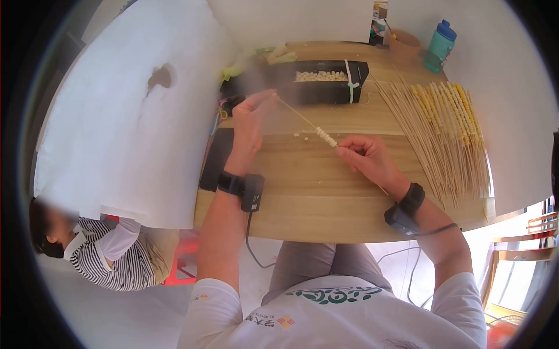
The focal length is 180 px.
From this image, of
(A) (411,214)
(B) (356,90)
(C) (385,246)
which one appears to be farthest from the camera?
(C) (385,246)

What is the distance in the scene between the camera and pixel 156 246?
0.584 m

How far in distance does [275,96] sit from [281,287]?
48.1 cm

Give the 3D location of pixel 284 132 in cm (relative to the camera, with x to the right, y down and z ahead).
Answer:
(-2.2, -9.1, 40.1)

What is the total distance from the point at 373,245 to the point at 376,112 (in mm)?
936

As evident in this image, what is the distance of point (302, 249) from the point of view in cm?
42.4

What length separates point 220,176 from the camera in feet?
1.043

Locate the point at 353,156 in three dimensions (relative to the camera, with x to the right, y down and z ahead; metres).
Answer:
(0.101, -0.027, 0.293)

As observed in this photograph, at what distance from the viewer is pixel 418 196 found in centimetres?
25.6

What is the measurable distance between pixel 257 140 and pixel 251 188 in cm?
9.3

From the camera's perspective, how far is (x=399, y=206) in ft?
0.845

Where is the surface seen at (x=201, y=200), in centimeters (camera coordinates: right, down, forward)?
(-22.6, 6.8, 39.2)

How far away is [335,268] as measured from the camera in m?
0.443

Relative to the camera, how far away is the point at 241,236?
328mm

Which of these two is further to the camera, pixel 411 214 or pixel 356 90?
pixel 356 90

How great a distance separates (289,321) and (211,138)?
0.458 m

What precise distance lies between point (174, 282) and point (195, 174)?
72.0cm

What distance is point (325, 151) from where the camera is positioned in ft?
1.218

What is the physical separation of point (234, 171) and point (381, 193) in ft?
0.938

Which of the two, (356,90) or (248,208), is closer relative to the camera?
(248,208)

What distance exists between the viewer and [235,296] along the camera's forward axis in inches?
9.42

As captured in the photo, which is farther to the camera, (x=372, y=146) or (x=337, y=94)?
(x=337, y=94)

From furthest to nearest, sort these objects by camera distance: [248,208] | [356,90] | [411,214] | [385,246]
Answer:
[385,246]
[356,90]
[248,208]
[411,214]
